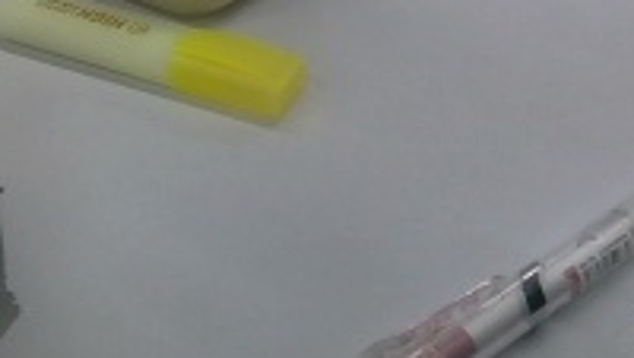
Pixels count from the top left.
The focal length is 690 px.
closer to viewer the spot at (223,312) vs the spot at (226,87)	The spot at (223,312).
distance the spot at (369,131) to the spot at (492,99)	45 mm.
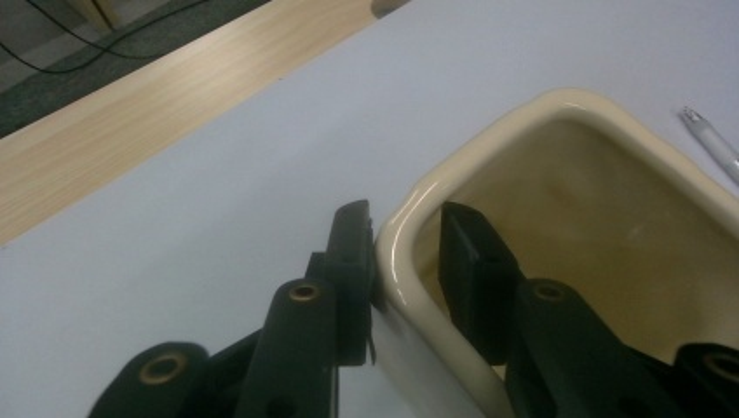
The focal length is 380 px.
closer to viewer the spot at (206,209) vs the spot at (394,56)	The spot at (206,209).
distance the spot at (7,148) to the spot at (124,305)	173 mm.
